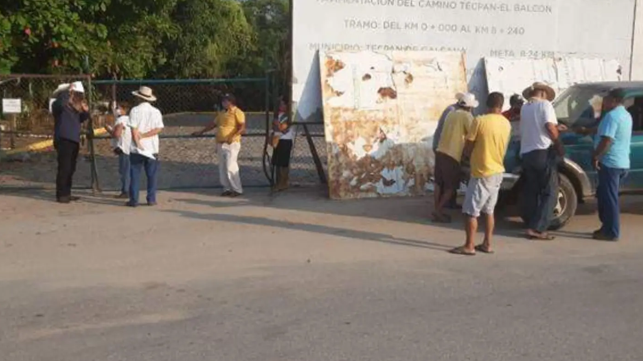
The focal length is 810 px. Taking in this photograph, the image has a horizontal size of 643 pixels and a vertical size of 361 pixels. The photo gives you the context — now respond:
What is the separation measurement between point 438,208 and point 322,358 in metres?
5.17

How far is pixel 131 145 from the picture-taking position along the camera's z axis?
435 inches

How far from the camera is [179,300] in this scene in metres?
6.64

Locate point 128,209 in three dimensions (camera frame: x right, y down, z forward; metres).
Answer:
(-2.63, 0.39, 11.01)

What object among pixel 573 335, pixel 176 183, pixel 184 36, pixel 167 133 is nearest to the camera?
pixel 573 335

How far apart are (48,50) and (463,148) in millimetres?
11519

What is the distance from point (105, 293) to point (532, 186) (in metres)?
4.85

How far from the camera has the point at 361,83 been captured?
38.9ft

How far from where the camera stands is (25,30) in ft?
54.1

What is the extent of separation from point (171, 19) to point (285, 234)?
2657 cm

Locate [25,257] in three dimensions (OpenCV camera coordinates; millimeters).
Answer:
(-3005, 783, 8233)

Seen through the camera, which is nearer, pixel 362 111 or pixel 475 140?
pixel 475 140

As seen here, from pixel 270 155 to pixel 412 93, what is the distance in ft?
9.74

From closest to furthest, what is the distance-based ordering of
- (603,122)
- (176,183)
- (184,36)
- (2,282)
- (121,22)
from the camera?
(2,282) < (603,122) < (176,183) < (121,22) < (184,36)

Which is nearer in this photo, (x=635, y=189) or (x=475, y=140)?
(x=475, y=140)

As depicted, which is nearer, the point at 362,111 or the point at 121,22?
the point at 362,111

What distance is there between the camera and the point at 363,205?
37.4 ft

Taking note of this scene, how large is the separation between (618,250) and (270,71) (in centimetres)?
590

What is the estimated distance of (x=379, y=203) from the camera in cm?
1155

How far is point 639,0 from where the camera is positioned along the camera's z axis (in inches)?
535

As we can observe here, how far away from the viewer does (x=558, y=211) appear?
9.51 meters

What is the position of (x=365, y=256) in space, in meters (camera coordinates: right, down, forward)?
(0.45, 0.78, 8.27)

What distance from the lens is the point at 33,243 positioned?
8.90m
